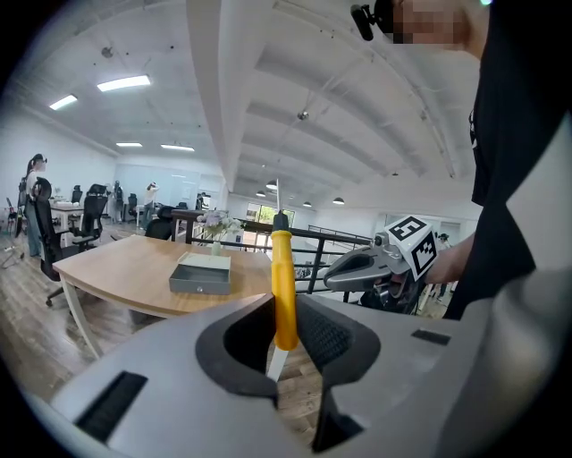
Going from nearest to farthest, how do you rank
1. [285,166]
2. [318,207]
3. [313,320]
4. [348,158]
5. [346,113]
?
1. [313,320]
2. [346,113]
3. [348,158]
4. [285,166]
5. [318,207]

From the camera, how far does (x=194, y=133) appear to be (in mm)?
3322

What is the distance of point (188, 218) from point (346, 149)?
171.29 inches

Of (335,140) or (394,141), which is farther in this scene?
(335,140)

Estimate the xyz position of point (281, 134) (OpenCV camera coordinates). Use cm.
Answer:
(-11.6, -275.9, 344.9)

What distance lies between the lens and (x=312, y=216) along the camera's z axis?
21.970 ft

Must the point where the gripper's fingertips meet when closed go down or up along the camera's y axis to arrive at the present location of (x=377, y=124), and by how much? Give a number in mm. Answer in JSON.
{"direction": "up", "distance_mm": 2426}

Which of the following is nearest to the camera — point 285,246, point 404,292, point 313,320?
point 313,320

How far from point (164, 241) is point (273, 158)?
472.7cm

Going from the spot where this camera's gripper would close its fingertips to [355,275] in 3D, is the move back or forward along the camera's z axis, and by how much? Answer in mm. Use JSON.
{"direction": "forward", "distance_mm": 87}

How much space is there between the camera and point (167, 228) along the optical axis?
40.17 inches

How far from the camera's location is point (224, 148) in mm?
2040

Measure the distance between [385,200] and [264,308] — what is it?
19.894 ft

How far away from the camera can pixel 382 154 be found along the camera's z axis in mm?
3279

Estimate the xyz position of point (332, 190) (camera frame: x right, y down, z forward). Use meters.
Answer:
(2.319, -1.926, 6.365)

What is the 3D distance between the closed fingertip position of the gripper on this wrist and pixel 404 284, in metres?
0.208

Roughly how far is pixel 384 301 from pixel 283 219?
252 mm

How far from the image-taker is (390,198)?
4.353 meters

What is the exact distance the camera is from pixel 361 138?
2.931 meters

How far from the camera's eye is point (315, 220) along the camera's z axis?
21.884 ft

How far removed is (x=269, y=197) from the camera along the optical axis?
20.780 feet

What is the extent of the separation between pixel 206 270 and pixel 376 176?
6.281 m

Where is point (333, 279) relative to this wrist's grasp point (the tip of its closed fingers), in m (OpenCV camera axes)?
(0.072, 0.028, 0.097)

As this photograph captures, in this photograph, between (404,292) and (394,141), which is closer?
(404,292)

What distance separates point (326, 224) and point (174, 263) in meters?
6.542

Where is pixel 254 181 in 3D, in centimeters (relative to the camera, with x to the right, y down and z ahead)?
(-146.8, -232.4, 616.1)

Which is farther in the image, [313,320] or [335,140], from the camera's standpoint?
[335,140]
